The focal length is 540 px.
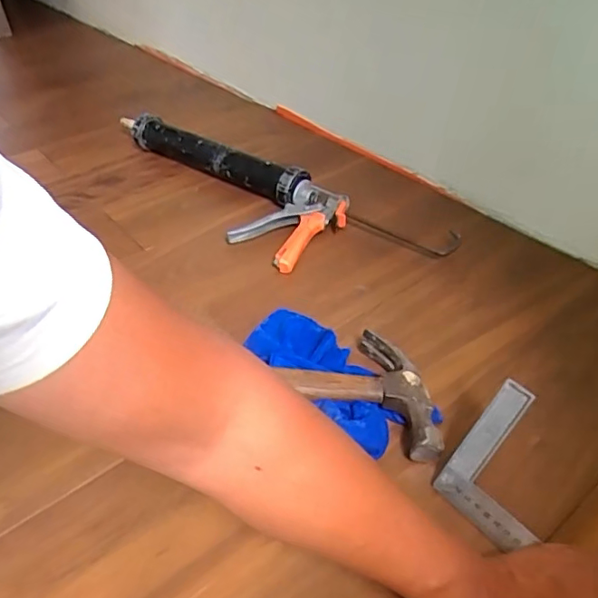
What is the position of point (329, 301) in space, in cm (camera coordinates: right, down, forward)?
(3.9, 0.3, 69.0)

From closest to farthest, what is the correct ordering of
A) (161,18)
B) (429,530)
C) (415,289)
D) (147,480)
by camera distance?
(429,530), (147,480), (415,289), (161,18)

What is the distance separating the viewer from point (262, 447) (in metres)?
0.31

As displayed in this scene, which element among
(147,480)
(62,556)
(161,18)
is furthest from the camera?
(161,18)

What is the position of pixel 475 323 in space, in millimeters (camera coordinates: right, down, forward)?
(211, 30, 645)

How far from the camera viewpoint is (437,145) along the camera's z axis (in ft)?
3.99

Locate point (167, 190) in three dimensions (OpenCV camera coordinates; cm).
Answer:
(-23.6, -19.4, 96.5)

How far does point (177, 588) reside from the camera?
43.5 centimetres

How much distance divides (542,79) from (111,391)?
2.899ft

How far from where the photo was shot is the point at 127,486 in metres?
0.50

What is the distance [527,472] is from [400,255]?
34.7 cm

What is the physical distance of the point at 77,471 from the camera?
516mm

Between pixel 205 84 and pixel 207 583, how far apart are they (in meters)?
1.18

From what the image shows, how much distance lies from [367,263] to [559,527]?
39.6 cm

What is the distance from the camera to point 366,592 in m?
0.43

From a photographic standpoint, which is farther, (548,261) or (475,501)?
(548,261)

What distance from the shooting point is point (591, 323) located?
0.64m

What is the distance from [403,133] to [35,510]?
1008mm

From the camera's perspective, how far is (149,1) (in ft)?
3.88

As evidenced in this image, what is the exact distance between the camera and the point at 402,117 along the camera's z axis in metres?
1.11

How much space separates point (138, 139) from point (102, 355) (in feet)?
2.82

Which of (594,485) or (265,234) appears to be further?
(265,234)

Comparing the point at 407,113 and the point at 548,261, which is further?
the point at 407,113
